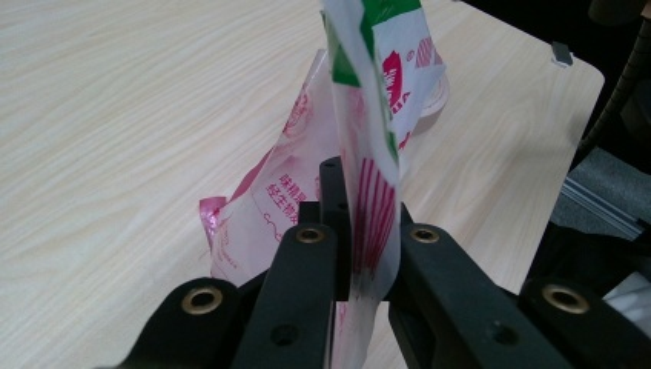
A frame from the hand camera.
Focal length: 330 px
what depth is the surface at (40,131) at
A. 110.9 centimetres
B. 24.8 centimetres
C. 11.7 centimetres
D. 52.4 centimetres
B. 24.8 centimetres
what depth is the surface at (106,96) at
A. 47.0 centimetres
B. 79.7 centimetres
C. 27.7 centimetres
C. 27.7 centimetres
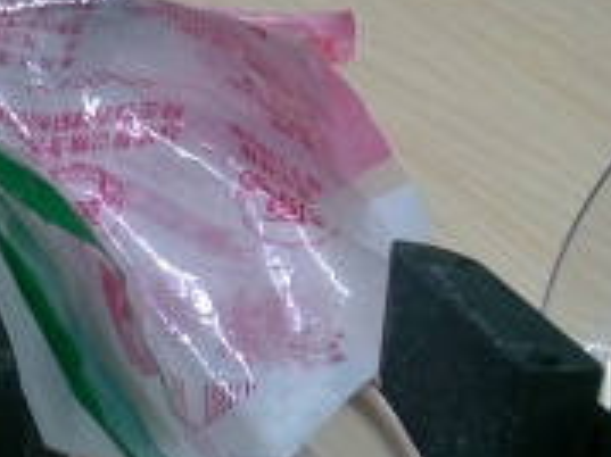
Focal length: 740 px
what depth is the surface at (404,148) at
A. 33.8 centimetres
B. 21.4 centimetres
A. 33.8 centimetres
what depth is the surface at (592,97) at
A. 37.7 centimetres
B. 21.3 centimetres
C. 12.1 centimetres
A. 37.7 centimetres
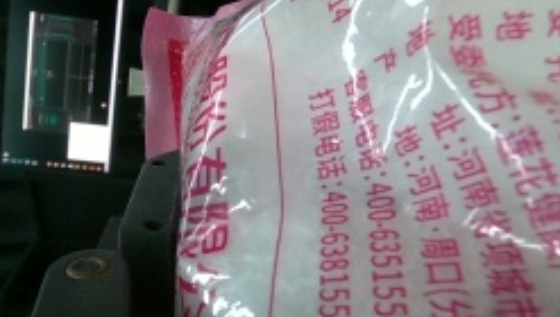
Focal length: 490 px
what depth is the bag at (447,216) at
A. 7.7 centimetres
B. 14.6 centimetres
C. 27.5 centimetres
A. 7.7 centimetres
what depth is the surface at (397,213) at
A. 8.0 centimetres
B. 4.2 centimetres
A. 8.0 centimetres
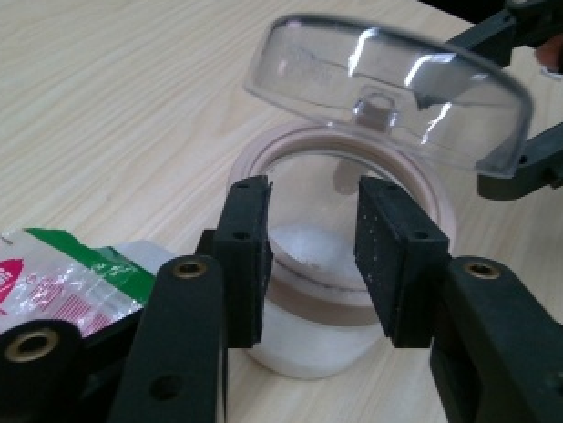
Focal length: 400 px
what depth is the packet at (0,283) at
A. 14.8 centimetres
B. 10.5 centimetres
A. 14.8 centimetres
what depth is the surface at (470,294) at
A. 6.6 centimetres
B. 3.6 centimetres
A. 6.6 centimetres
